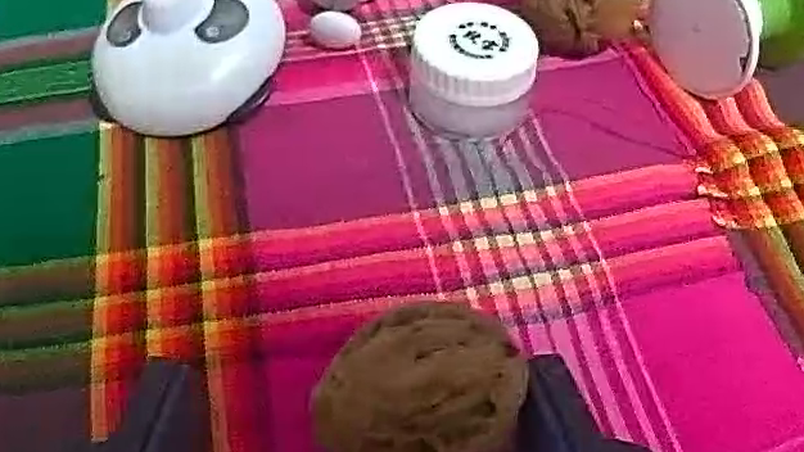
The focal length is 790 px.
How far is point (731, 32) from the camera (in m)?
0.16
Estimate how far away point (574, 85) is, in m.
0.18
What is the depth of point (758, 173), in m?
0.16
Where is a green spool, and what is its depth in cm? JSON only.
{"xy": [735, 16], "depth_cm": 15.8}
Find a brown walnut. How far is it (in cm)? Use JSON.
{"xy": [420, 416], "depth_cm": 10.3}
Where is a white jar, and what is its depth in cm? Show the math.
Location: (471, 73)
Endpoints: (406, 71), (537, 71)
Apparent size = 537 - 406 = 131 px
True size ~ 2.7 cm
Depth = focal length * true size / apparent size = 790 * 2.7 / 131 = 16.3 cm
